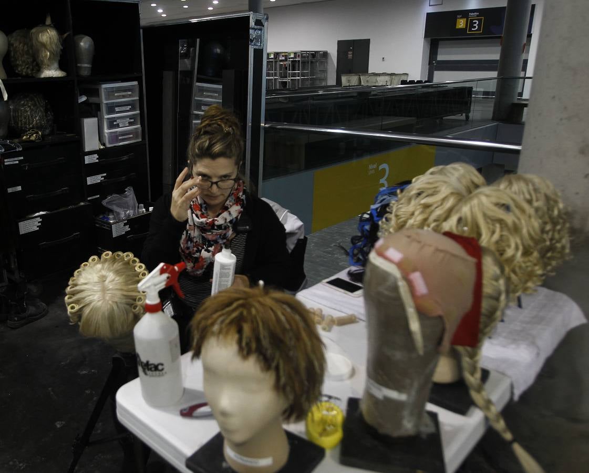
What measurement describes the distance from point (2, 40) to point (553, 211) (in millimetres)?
2970

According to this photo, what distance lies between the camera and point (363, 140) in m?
3.55

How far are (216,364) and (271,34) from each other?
15.5 m

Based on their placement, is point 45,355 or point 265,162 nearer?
point 45,355

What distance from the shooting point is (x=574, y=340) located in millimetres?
1250

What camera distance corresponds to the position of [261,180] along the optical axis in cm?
287

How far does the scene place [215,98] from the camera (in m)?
3.06

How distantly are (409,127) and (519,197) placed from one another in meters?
3.95

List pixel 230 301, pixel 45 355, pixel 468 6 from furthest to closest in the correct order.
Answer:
1. pixel 468 6
2. pixel 45 355
3. pixel 230 301

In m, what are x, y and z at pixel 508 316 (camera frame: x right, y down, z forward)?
(0.54, 0.20, 1.17)

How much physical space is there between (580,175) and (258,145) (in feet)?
5.96

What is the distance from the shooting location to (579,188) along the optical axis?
1296 millimetres

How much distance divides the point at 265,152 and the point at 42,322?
5.44ft

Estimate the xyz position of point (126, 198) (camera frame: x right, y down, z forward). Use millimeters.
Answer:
(-1232, -276, 3395)

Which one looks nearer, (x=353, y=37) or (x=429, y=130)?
(x=429, y=130)

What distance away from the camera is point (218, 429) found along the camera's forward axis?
0.81 meters

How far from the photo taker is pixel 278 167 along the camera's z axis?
128 inches

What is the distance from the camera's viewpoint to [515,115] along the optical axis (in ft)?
22.4

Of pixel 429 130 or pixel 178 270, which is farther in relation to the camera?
pixel 429 130

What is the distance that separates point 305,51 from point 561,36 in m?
13.2

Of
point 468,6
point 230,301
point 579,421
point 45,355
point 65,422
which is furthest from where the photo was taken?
point 468,6

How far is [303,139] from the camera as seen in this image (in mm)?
3385

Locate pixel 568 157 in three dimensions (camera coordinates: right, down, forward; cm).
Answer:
(78, -22, 131)
